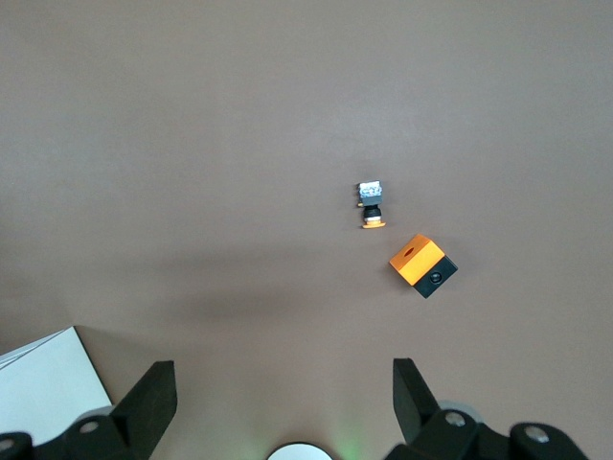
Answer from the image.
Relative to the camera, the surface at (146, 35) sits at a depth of 60 centimetres.
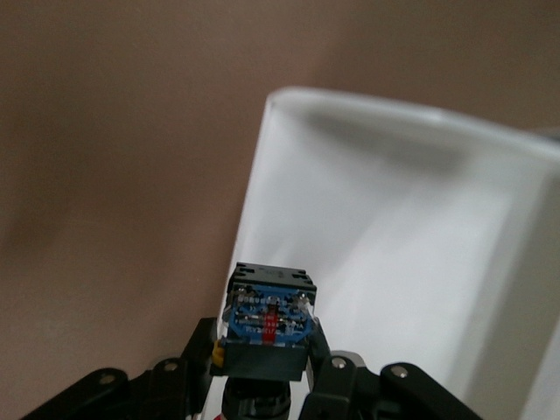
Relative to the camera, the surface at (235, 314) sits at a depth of 13 centimetres.
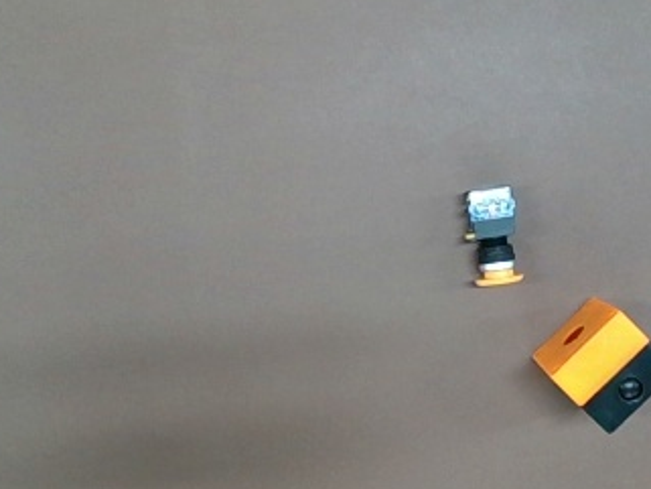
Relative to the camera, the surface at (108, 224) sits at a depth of 65 centimetres.
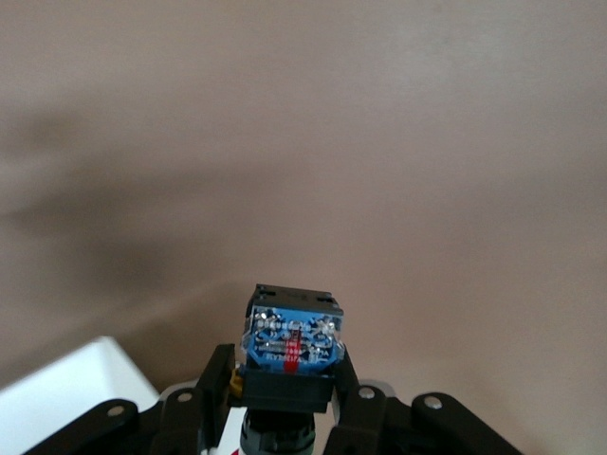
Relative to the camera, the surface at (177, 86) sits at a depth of 40 centimetres.
